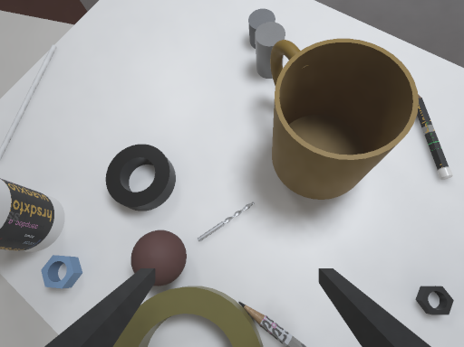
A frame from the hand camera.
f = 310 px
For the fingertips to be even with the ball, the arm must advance 64 mm.
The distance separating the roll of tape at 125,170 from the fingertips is 166 mm.
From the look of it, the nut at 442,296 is 228 mm from the camera.
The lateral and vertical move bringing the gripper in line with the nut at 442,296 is 153 mm to the right and 40 mm down.
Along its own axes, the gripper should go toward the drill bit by 11 mm to the left and 9 mm up.
